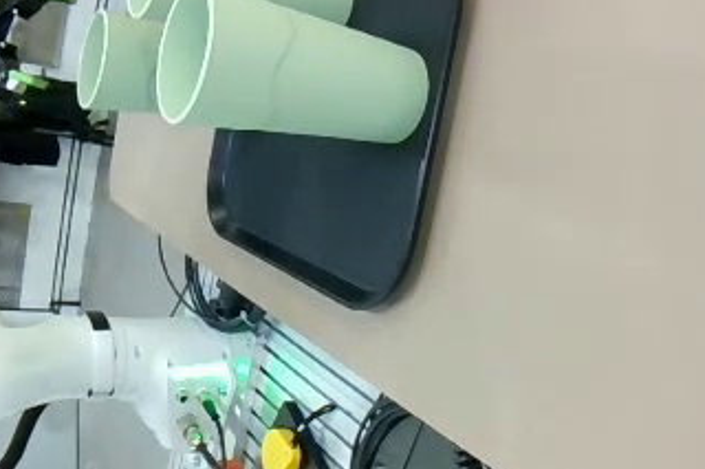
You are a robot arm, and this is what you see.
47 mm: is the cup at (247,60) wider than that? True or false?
true
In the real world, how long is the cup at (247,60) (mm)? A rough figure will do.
173 mm
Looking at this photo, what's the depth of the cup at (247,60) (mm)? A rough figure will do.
432 mm
